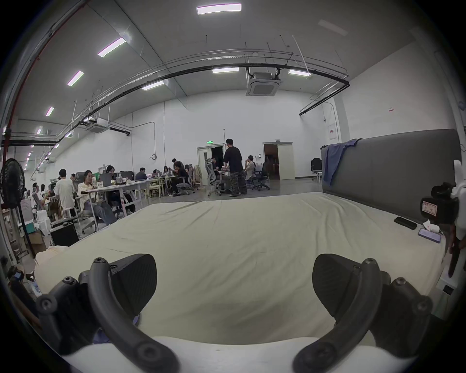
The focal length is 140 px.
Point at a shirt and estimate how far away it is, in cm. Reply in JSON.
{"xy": [232, 156], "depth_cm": 390.2}
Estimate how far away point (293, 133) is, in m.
6.978
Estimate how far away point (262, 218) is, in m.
0.848
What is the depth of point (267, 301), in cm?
25.9
